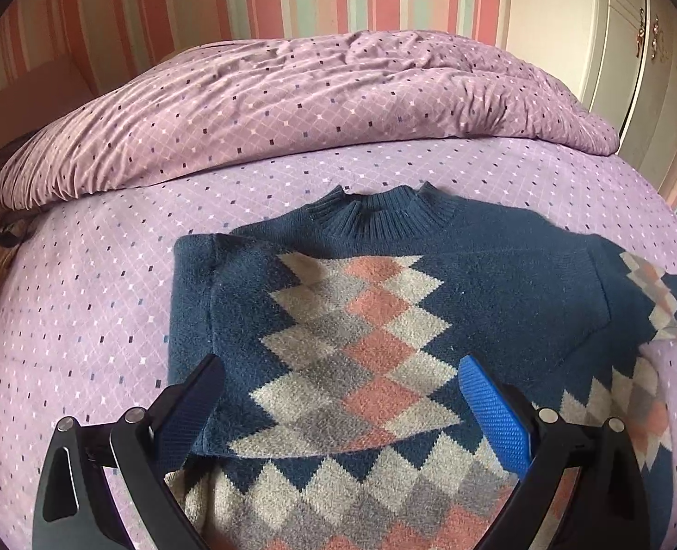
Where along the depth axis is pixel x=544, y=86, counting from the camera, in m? Somewhere near 0.519 m.
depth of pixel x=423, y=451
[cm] Roughly 17.7 cm from the viewpoint.
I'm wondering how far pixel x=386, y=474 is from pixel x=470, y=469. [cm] My estimate is 6.5 cm.
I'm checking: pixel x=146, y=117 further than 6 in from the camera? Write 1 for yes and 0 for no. 1
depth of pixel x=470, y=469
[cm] About 16.2 cm from the camera.
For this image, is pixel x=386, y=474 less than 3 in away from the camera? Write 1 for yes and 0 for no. 0
